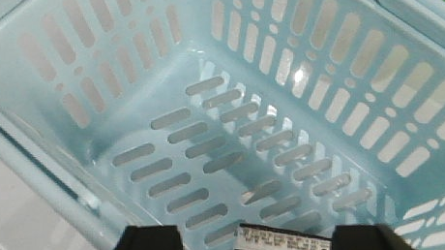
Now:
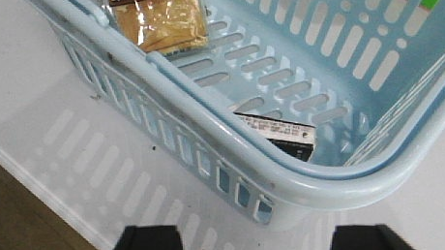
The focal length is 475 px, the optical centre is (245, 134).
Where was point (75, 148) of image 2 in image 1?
[83, 248]
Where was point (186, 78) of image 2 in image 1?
out of view
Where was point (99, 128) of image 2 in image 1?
hidden
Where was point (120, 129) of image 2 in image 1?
hidden
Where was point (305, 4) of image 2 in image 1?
[324, 86]
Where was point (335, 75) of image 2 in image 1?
[358, 153]
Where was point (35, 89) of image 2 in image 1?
hidden
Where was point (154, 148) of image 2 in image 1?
hidden
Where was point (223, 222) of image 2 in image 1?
out of view
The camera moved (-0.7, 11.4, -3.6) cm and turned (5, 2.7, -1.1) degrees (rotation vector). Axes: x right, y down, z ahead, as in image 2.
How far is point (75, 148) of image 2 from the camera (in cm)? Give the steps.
In image 1: (83, 248)
Lens distortion: small
With the camera's turn undone = (83, 248) rotated by (-5, -2.7, 1.1) degrees = (50, 292)
Disparity in y = 292 − 148 = 144 px
Pixels from centre = 292 − 134 = 158 px
Depth = (focal length × move down − pixels from centre × move ahead) / disparity = (475 × 11.4 − 158 × (-3.6)) / 144 = (5415 − (-568.8)) / 144 = 5983.8 / 144 = 41.6 cm
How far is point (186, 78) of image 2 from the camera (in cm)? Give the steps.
In image 1: out of view, so can't triangulate
Depth by eye ≈ 24.9 cm
